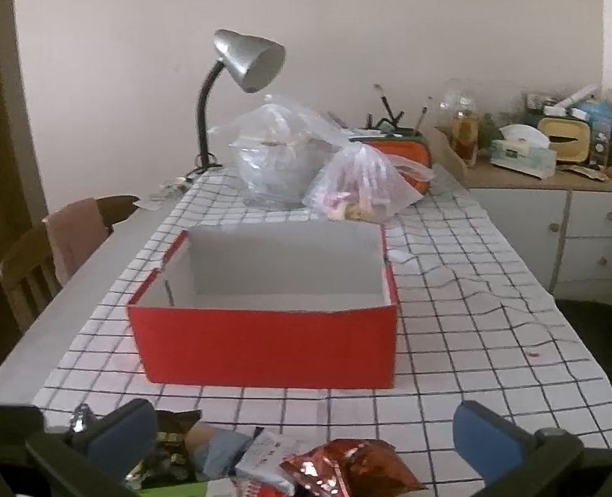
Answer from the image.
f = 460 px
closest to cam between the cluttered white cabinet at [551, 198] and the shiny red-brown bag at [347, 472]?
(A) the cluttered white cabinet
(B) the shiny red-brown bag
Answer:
B
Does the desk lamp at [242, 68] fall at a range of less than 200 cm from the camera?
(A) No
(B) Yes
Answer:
B
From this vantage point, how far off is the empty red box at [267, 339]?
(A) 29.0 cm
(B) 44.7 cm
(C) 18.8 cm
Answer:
B
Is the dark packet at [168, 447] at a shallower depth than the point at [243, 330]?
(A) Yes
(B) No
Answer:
A
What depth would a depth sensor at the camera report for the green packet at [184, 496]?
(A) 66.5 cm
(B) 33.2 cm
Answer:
B
